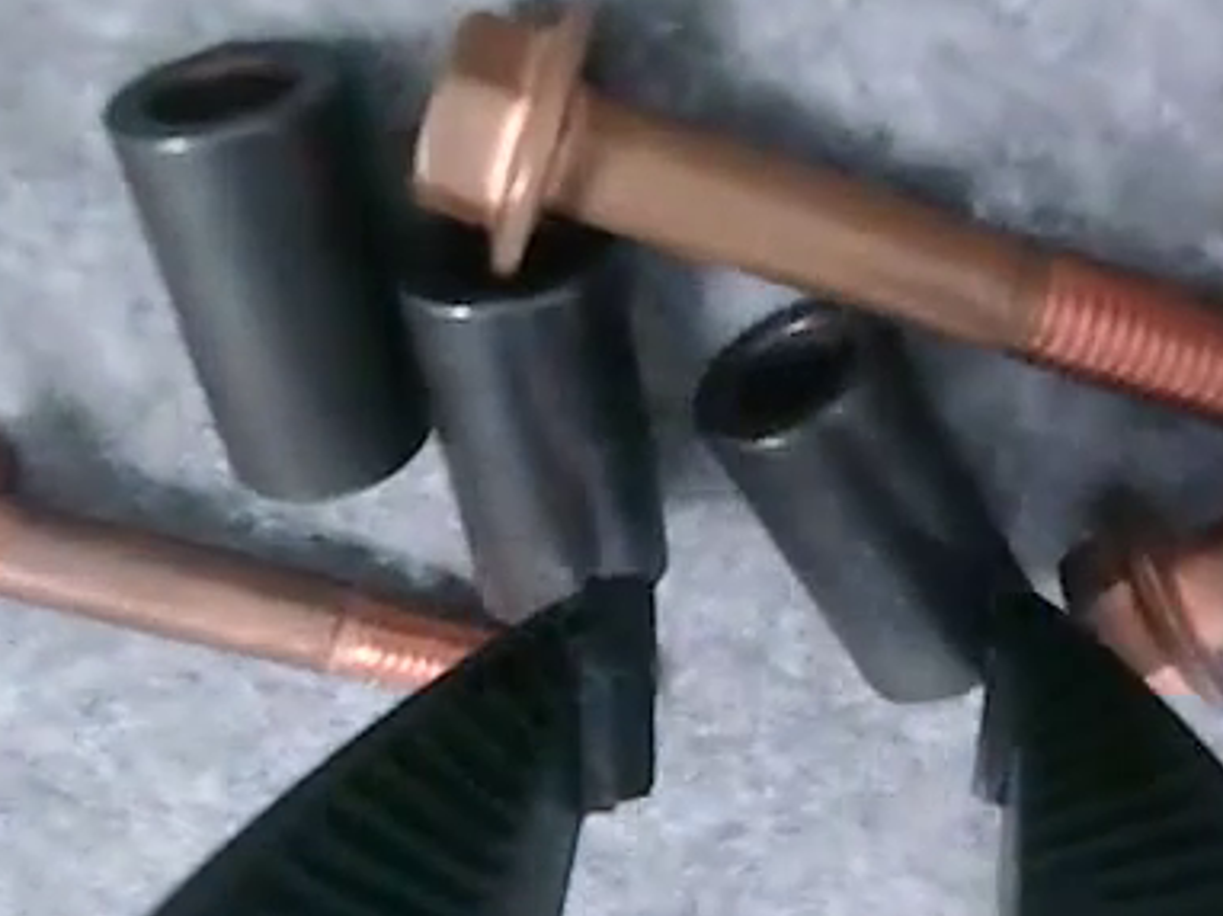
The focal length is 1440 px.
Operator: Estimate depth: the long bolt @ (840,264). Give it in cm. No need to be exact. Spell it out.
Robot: eleven centimetres
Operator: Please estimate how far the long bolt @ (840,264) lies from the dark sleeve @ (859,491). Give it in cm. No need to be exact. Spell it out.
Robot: two centimetres
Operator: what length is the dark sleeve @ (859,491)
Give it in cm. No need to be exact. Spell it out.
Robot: four centimetres
